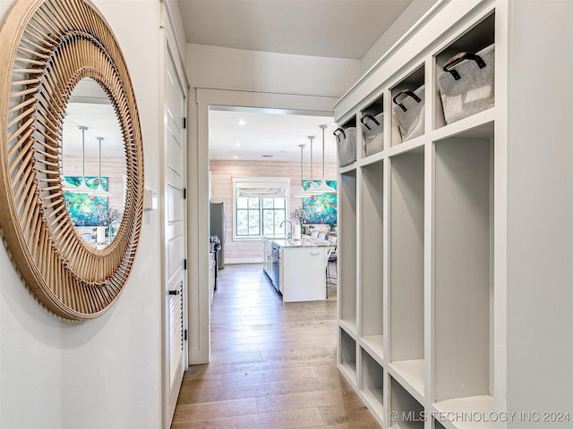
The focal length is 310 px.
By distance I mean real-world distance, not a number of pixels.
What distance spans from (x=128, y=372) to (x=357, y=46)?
2911mm

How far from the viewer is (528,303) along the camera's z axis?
1.04 meters

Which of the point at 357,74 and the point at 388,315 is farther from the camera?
the point at 357,74

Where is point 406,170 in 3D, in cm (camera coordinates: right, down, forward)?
(72, -27, 187)

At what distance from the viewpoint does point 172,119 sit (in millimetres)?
2035

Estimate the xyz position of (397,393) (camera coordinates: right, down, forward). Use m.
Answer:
(0.65, 1.05, 1.83)

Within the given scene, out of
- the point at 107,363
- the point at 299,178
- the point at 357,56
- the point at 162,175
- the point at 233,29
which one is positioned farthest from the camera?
the point at 299,178

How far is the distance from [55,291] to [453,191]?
1529 mm

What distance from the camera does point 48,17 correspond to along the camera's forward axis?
0.60 metres

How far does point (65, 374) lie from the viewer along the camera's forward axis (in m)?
0.70

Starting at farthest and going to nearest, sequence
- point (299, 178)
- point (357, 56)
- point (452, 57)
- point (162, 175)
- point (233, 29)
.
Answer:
point (299, 178)
point (357, 56)
point (233, 29)
point (162, 175)
point (452, 57)

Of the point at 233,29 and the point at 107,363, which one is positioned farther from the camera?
the point at 233,29

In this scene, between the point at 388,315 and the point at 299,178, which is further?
the point at 299,178

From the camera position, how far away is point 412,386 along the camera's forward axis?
5.16 ft

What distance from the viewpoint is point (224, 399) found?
2201 mm

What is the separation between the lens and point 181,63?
237 centimetres

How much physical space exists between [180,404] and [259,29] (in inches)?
113

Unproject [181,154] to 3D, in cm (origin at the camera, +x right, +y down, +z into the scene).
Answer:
(-84, -48, 249)

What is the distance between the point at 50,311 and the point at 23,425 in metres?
0.19

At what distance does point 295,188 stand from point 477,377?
7.33 meters

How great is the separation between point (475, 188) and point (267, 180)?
7.08 m

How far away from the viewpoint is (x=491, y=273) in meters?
1.51

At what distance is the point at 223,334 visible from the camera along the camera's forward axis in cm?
341
